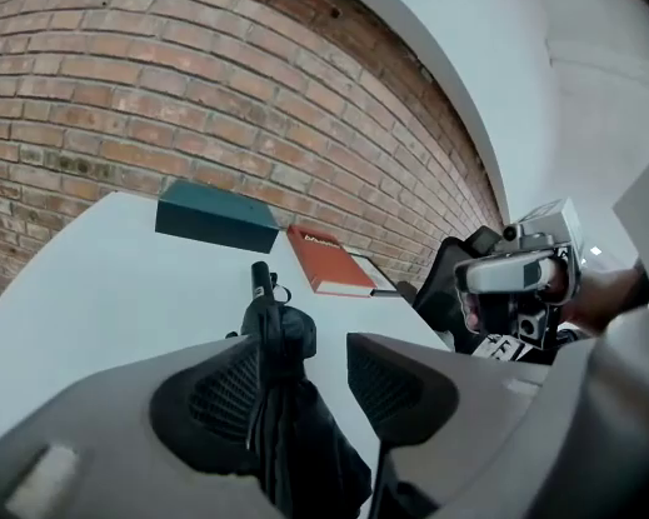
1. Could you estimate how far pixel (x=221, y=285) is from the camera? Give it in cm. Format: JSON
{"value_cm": 27.2}
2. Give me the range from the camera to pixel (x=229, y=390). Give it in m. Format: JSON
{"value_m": 0.063}
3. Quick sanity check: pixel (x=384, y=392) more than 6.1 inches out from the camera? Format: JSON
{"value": false}
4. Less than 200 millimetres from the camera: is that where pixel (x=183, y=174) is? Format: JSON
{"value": false}
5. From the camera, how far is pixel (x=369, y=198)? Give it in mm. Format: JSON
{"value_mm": 650}
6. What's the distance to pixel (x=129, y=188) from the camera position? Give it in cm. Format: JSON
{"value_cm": 29.7}
